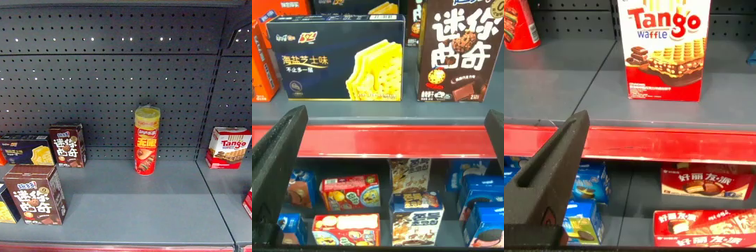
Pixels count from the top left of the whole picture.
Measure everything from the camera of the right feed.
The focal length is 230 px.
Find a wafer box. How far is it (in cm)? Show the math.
Location: (665, 47)
Endpoints: (623, 50), (705, 50)
Span in the image = 705 - 623 = 82 px
True span ~ 9.7 cm
Distance = focal length * true span / span in the image = 230 * 9.7 / 82 = 27.2 cm
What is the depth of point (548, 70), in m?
0.404
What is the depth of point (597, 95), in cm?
33.6
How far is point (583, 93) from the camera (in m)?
0.345
